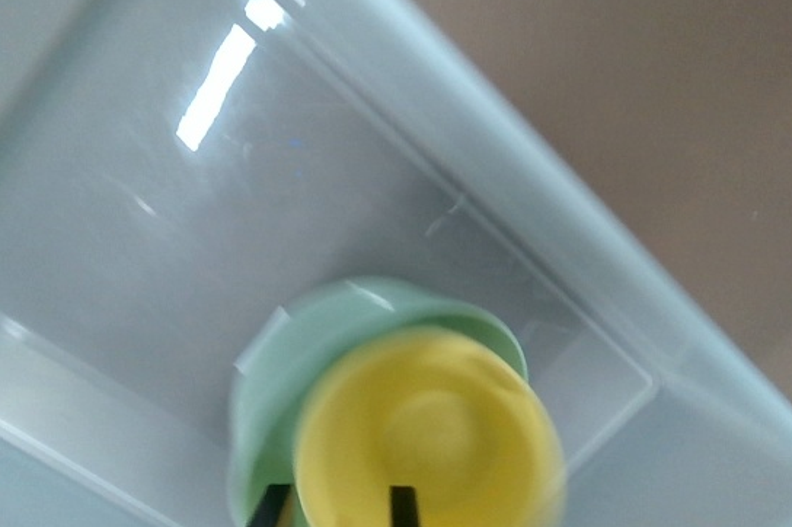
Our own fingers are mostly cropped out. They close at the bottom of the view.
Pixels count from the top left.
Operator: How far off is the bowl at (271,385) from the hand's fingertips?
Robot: 5 centimeters
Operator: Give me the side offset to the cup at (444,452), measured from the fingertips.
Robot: right: 3 centimeters
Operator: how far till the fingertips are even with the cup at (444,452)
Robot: 2 centimeters
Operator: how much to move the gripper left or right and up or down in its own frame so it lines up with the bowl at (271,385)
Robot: left: 2 centimeters, up: 3 centimeters
